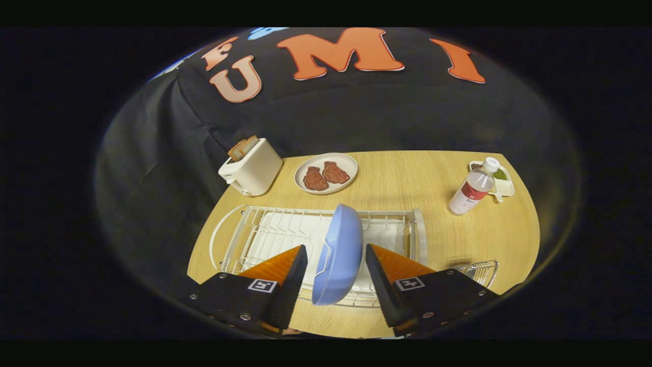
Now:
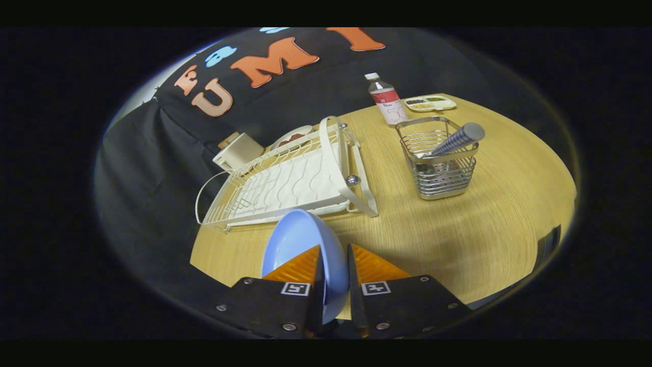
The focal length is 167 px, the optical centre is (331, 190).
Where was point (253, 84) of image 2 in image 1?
[298, 76]
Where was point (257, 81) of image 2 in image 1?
[305, 72]
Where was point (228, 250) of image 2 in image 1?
hidden
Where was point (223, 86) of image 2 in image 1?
[256, 68]
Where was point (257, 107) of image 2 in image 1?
[290, 110]
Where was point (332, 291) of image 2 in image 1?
on the gripper
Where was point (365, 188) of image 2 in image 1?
hidden
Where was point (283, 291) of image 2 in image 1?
on the gripper
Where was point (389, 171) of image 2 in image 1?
hidden
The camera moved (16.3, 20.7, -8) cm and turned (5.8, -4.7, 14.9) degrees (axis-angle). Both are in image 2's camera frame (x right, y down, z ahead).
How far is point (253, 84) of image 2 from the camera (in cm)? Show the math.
Same point in image 1: (298, 76)
Lens distortion: too large to triangulate
Estimated depth ≈ 50.9 cm
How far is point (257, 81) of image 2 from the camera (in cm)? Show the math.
Same point in image 1: (305, 72)
Lens distortion: too large to triangulate
Estimated depth ≈ 49.5 cm
